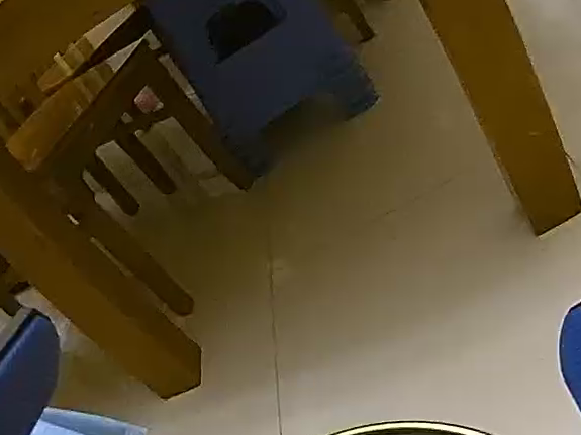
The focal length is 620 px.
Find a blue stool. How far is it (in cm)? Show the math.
Location: (244, 27)
Edge pixels: (195, 90), (323, 9)
Span in pixels = sqrt((323 - 195)**2 + (90 - 9)**2) = 151 px
Real span ~ 34.2 cm
Depth = focal length * real span / span in pixels = 620 * 34.2 / 151 = 140.4 cm
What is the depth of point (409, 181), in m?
1.188
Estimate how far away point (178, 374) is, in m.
1.020
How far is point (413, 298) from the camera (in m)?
0.953
